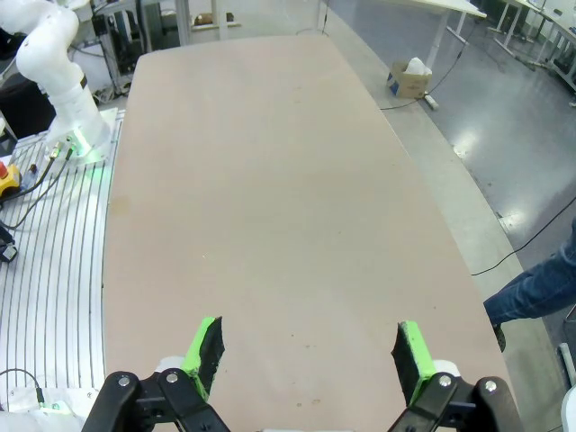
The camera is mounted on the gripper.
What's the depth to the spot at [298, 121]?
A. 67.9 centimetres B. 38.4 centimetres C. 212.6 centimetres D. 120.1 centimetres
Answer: A
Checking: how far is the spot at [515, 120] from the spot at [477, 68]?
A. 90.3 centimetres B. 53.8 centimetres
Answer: A
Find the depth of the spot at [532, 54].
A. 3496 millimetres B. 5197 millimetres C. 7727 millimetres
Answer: A
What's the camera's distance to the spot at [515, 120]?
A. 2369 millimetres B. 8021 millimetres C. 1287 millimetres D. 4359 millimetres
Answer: A
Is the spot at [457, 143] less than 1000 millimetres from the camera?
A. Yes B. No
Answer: B
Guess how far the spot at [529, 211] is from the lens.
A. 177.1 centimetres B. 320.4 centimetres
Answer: A
